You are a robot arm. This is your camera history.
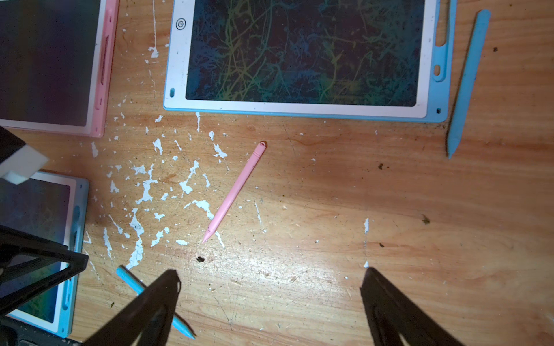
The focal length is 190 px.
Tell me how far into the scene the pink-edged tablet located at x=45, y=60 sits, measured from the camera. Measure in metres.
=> Approx. 0.273 meters
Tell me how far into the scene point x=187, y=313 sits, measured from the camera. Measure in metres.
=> Approx. 0.213 meters
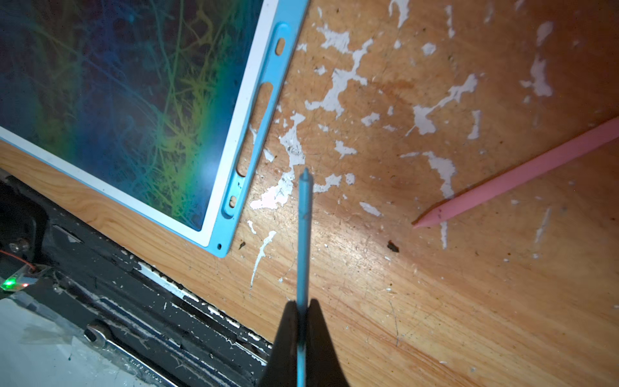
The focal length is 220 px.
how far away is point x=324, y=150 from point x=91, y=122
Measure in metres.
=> Approx. 0.182 meters
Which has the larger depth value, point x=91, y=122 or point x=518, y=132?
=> Point x=91, y=122
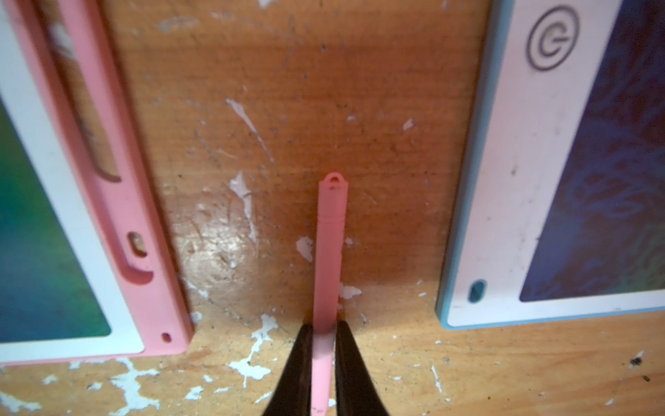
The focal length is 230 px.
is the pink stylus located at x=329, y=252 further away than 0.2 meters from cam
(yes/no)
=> No
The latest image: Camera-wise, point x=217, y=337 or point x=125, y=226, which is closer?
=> Point x=125, y=226
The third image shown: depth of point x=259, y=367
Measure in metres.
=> Approx. 0.101 meters
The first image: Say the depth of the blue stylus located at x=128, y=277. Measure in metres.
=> Approx. 0.230 meters
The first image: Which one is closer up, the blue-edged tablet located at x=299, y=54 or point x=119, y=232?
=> The blue-edged tablet located at x=299, y=54
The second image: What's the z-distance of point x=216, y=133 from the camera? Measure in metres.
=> Approx. 0.148 meters
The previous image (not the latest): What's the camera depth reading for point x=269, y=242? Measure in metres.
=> Approx. 0.160 meters
